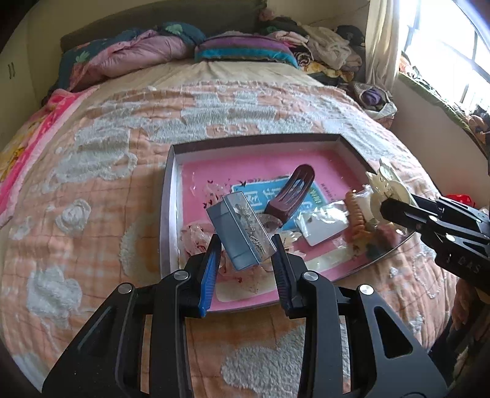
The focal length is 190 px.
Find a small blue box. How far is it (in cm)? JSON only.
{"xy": [236, 236], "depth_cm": 10.1}
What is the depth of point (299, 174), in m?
0.259
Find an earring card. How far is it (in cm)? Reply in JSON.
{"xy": [325, 225], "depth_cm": 21.0}
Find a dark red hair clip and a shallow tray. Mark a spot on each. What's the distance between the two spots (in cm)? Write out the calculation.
Dark red hair clip: at (294, 193), depth ≈ 24.0 cm
Shallow tray: at (167, 196), depth ≈ 20.5 cm
Offset in the image plane ≈ 15.4 cm
Depth offset = 24.0 - 20.5 = 3.5 cm
Total distance = √(offset in the image plane² + depth offset²) = √(15.4² + 3.5²) = 15.8 cm
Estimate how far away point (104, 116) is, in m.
0.393
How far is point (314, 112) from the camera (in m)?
0.462
